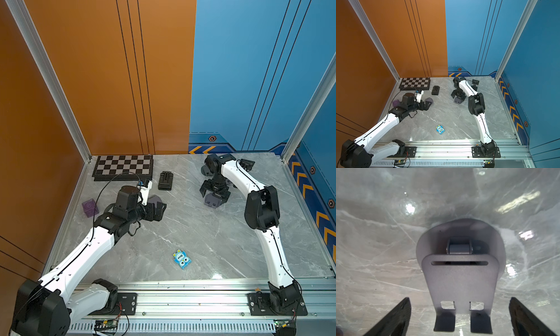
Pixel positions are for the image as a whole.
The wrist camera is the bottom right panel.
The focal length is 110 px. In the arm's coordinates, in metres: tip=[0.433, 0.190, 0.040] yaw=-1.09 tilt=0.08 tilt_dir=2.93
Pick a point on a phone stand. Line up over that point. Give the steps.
Phone stand: at (459, 281)
Spot straight below the gripper: (461, 293)
Error right in the image ≈ -0.002 m
Error up in the image ≈ 0.017 m
Image right, in the arm's axes = (cos(yaw), sin(yaw)) = (cos(-1.09), sin(-1.09)) = (0.462, -0.887)
Image up, in the arm's axes = (-sin(yaw), cos(yaw)) = (0.887, 0.462)
Move = error right × image right + error up × image up = -0.002 × (0.462, -0.887) + 0.017 × (0.887, 0.462) = (0.014, 0.010) m
Target = tip + move = (0.433, 0.190) + (0.014, 0.010) = (0.447, 0.200) m
Length of the move = √(0.014² + 0.010²) = 0.017 m
Lined up to begin with (within 0.02 m)? 0.017 < 0.02, so yes
